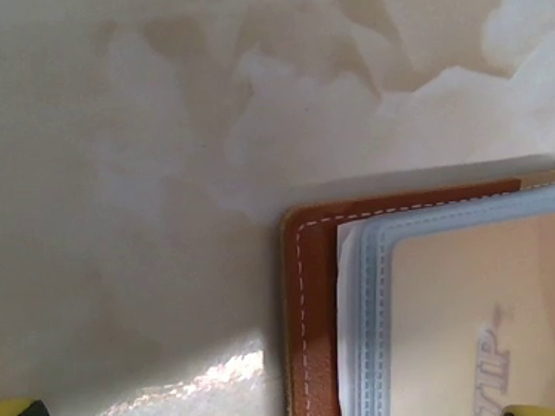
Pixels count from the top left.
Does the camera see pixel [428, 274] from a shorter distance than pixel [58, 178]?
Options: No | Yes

No

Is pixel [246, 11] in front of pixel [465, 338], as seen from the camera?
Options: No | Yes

Yes

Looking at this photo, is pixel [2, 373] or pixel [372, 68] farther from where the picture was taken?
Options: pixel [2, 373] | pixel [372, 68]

pixel [372, 68]

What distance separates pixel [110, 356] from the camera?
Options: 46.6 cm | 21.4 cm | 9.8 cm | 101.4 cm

9.8 cm

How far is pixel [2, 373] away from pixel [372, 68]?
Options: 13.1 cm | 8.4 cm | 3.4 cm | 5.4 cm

8.4 cm

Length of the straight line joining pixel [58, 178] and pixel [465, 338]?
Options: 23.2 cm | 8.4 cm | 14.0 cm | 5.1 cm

8.4 cm

